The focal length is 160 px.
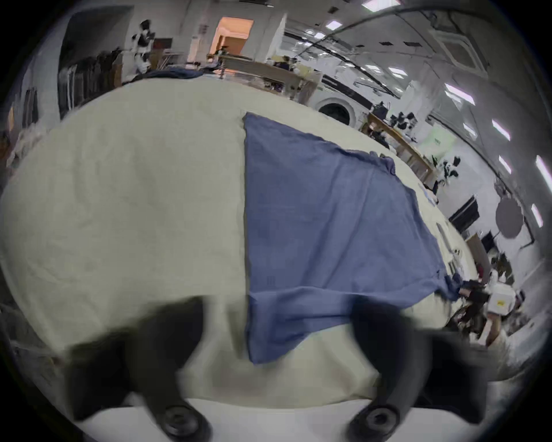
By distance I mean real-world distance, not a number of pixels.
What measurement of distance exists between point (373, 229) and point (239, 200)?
25.0cm

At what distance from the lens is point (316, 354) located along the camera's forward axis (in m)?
0.125

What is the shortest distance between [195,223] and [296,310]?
13.3 cm

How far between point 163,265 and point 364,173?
50.4cm

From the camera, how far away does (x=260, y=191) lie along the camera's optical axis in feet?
0.717

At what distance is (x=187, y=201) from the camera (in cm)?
16.7

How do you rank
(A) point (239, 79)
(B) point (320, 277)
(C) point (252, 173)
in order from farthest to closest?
(A) point (239, 79) → (C) point (252, 173) → (B) point (320, 277)

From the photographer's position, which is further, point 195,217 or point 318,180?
point 318,180

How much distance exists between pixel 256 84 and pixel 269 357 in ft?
7.188

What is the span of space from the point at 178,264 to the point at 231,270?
0.050m

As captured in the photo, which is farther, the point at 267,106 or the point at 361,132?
the point at 361,132

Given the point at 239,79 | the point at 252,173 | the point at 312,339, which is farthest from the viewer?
the point at 239,79

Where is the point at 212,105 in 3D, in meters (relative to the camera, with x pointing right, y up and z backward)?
(-0.171, 0.313, -0.349)

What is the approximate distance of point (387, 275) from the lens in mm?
227

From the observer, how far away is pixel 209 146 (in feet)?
0.774

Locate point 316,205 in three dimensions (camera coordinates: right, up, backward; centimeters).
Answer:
(6.3, 2.5, -24.9)

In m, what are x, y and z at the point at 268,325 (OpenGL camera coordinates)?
(-0.007, -0.092, -0.126)

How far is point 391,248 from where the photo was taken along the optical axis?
273 millimetres

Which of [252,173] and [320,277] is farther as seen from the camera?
[252,173]

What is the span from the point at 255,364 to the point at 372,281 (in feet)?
0.634

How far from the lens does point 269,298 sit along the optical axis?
0.456 ft

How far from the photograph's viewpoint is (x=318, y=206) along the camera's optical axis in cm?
25.0

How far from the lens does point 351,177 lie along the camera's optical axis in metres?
0.369
